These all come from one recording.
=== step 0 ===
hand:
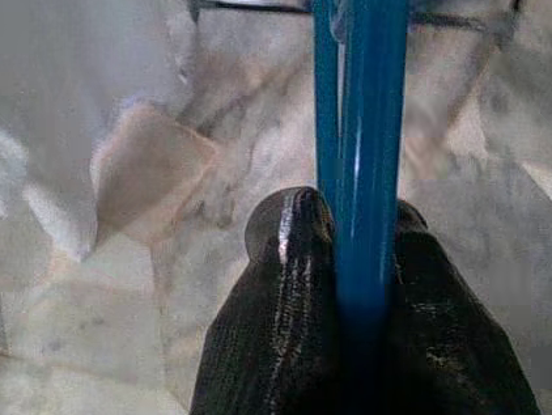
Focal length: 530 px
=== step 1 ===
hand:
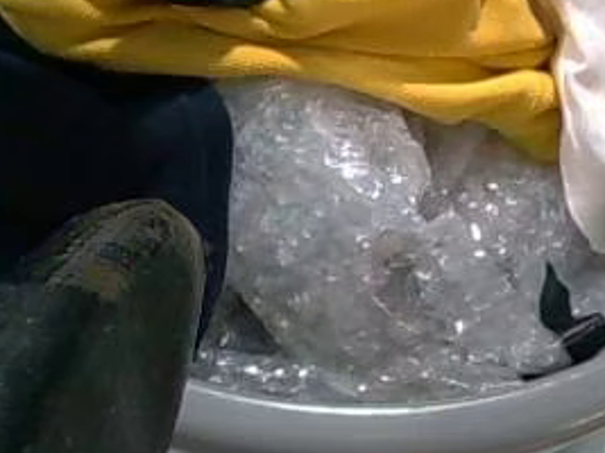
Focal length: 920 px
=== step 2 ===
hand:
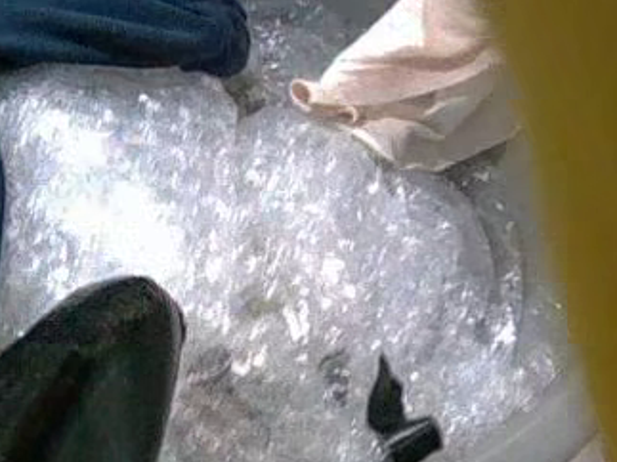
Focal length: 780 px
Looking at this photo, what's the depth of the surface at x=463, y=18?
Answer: Estimated at 28.3 cm.
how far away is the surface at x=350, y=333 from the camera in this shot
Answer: 21.9 cm from the camera.
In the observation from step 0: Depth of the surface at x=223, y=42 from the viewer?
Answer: I'd estimate 97.8 cm.
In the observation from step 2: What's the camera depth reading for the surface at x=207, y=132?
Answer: The depth is 20.9 cm.
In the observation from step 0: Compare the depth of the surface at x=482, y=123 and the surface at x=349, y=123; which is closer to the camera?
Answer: The nearer one is the surface at x=349, y=123.
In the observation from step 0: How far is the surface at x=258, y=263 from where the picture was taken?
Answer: Its depth is about 7.2 cm.
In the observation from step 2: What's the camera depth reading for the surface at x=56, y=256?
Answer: Roughly 17.2 cm from the viewpoint.
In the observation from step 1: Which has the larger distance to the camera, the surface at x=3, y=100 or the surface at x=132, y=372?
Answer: The surface at x=3, y=100, by depth.
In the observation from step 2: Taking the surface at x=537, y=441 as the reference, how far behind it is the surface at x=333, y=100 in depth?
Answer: Depth difference is 12.4 cm.
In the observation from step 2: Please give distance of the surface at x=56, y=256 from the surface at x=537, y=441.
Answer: About 12.0 cm.
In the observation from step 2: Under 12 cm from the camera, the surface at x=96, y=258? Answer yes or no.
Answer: no
